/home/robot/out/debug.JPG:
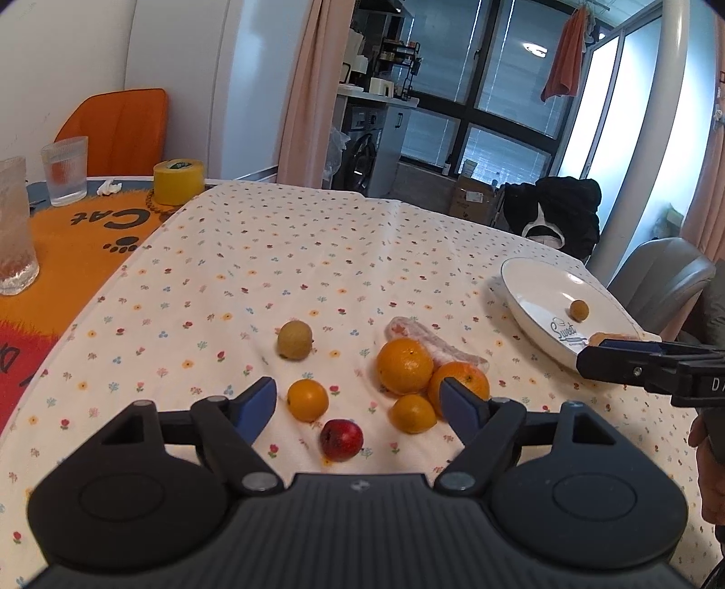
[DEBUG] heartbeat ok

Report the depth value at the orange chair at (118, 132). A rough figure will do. Roughly 74cm.
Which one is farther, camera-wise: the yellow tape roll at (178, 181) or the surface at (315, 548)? The yellow tape roll at (178, 181).
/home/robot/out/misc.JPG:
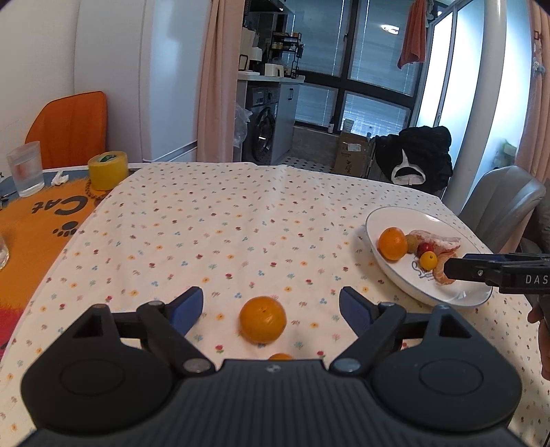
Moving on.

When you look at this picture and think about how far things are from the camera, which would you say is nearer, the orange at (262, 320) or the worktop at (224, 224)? The orange.
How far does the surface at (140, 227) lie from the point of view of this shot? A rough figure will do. Roughly 31cm.
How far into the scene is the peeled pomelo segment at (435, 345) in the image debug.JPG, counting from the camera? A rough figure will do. Roughly 25cm.
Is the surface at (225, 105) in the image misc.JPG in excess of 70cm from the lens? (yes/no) Yes.
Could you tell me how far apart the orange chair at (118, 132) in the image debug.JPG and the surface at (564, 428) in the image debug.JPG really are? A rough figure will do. Roughly 118cm.
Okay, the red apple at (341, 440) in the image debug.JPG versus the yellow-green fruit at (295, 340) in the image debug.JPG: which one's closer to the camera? The red apple.
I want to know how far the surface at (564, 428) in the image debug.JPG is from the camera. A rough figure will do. Roughly 7cm.
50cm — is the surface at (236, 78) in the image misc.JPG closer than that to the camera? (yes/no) No.
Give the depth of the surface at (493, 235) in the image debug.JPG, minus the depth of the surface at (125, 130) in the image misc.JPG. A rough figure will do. -26cm.
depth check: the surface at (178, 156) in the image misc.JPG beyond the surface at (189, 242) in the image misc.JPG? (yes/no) Yes.
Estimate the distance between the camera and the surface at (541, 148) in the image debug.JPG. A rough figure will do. Roughly 224cm.
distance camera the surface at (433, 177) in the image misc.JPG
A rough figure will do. Roughly 105cm.
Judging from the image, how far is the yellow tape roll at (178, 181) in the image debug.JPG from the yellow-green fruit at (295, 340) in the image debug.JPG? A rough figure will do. Roughly 33cm.
